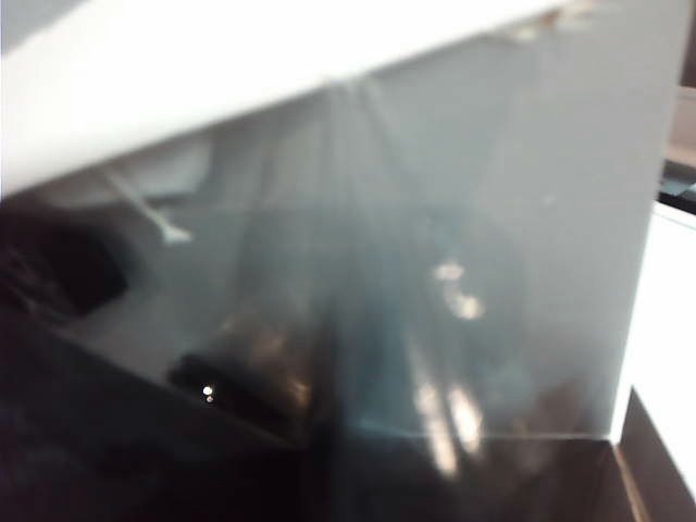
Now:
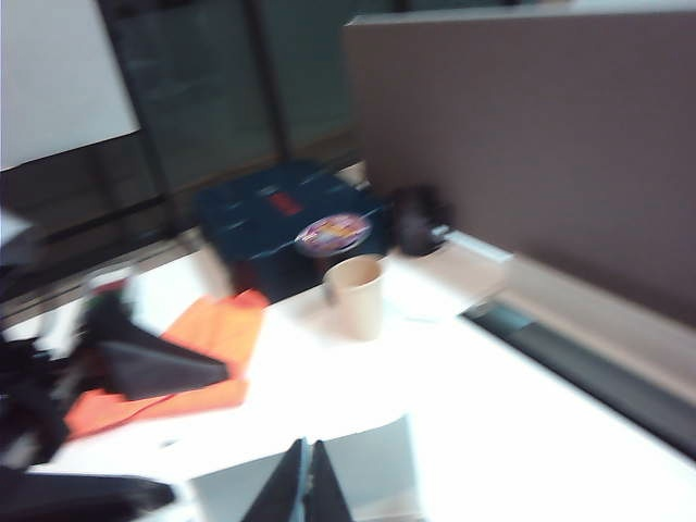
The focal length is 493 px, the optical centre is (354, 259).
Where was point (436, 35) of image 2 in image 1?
out of view
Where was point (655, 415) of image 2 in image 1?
out of view
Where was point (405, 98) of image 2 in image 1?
out of view
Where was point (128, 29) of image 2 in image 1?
out of view
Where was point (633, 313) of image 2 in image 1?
out of view
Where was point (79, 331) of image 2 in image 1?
out of view
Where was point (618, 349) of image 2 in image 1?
out of view
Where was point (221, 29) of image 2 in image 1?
out of view
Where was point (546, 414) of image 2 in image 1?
out of view
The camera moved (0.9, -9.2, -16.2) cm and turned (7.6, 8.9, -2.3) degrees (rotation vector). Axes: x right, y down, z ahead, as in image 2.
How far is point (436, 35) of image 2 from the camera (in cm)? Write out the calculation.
Match in image 1: out of view, so can't triangulate
Depth ≈ 67.2 cm
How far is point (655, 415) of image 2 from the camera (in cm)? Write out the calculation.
Match in image 1: out of view, so can't triangulate
Depth ≈ 49.3 cm
